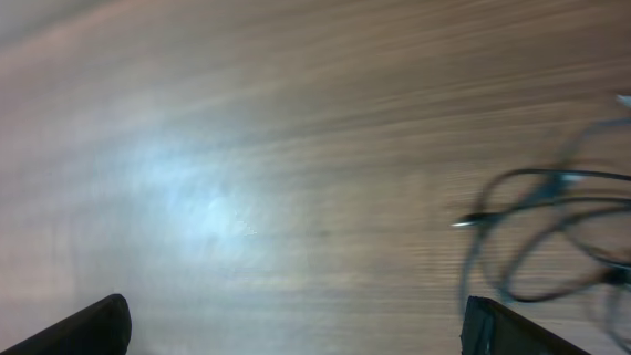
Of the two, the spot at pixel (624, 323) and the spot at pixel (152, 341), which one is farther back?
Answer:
The spot at pixel (152, 341)
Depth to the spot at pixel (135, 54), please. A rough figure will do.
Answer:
448 millimeters
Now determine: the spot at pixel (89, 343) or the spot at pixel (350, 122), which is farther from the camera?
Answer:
The spot at pixel (350, 122)
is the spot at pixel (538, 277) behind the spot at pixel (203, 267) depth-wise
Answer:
No
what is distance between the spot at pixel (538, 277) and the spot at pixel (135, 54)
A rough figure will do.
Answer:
496 millimeters
